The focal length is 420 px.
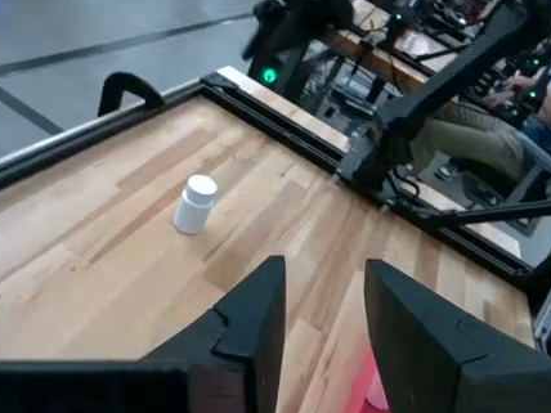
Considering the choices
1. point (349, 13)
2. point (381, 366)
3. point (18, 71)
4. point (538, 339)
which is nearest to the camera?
point (381, 366)

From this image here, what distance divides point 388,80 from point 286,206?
3.969 feet

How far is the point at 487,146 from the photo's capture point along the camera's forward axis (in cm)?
209.3

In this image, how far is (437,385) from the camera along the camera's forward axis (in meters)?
0.07

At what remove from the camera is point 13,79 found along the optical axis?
1.99 metres

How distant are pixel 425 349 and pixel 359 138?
777 millimetres

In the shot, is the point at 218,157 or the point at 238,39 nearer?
the point at 218,157

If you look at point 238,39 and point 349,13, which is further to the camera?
point 238,39

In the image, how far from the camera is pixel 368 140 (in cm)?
79.3

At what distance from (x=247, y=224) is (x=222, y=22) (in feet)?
11.66

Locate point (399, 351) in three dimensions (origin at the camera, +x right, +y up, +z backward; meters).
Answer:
(0.024, -0.028, -0.080)

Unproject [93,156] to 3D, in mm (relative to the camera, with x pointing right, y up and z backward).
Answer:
(-248, 69, -579)

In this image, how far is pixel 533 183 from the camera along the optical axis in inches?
82.12

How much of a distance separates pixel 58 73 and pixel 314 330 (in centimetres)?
219.7

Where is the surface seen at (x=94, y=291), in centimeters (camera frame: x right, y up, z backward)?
(-18.5, -8.7, -43.3)

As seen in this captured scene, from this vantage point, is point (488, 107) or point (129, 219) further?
point (488, 107)

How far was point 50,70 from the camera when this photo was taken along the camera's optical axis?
2169mm

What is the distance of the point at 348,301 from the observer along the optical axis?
565 mm

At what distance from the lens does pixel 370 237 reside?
69.7 cm

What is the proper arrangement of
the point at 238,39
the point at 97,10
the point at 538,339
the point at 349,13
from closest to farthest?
the point at 349,13 → the point at 538,339 → the point at 97,10 → the point at 238,39

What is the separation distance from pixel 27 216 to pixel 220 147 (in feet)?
1.08

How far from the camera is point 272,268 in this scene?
0.10m

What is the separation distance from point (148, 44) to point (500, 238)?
8.669 ft
